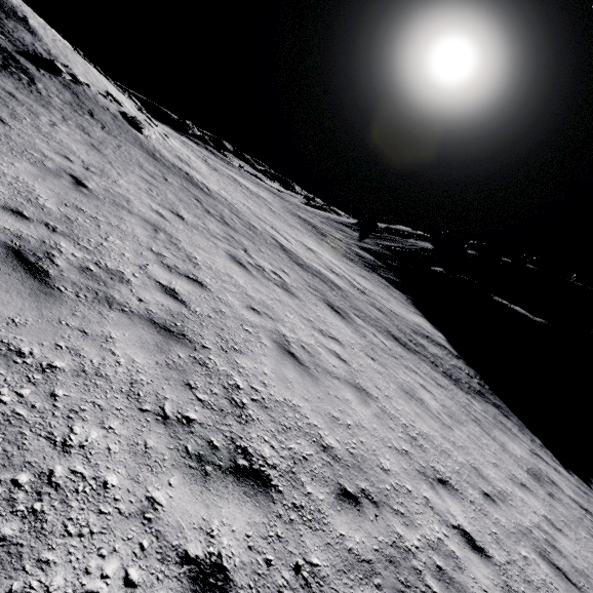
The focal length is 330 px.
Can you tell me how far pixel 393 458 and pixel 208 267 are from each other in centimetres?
542

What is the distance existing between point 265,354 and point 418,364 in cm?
886

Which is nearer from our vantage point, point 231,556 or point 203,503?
point 231,556

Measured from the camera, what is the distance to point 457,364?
57.0ft

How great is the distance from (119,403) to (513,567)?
5.93m

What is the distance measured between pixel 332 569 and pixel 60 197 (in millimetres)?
6989

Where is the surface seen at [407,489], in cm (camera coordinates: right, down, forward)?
(165, 285, 484)

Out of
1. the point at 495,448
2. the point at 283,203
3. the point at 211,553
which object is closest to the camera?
the point at 211,553

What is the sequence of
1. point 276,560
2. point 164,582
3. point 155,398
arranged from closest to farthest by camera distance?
point 164,582 < point 276,560 < point 155,398

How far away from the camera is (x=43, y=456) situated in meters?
2.38

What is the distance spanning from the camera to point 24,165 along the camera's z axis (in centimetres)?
621

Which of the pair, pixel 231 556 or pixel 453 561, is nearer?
pixel 231 556

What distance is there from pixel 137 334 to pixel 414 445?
531 cm

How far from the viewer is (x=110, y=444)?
2.74m

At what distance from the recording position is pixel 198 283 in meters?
6.52

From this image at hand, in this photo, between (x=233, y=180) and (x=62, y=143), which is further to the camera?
(x=233, y=180)

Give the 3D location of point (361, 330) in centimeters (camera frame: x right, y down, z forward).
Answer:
(234, 122, 1170)

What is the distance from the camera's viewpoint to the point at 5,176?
5.45 metres

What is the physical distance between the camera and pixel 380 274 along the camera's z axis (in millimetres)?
30790

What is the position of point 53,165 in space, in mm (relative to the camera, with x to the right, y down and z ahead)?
(-5164, -2793, 7079)

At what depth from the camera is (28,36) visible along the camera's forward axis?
50.8 feet

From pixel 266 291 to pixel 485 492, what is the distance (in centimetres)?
645

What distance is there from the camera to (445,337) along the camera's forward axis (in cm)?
2198
